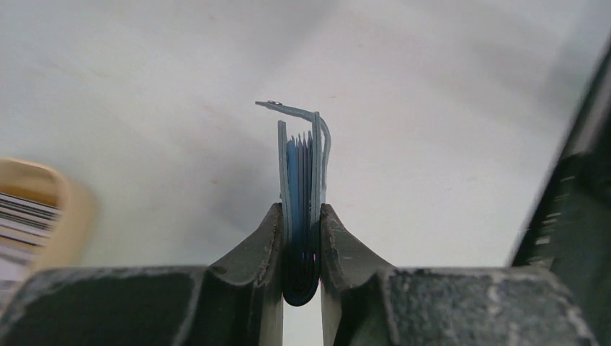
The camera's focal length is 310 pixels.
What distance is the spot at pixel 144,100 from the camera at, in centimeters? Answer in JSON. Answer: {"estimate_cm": 33.0}
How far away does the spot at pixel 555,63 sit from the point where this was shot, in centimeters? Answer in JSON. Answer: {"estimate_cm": 32.3}
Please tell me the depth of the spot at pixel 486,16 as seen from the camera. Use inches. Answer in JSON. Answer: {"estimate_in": 13.9}
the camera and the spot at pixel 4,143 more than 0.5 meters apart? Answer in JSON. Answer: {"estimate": false}
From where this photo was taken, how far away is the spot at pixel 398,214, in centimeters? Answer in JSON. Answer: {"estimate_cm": 27.0}
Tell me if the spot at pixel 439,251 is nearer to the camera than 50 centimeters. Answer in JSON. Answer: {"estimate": true}
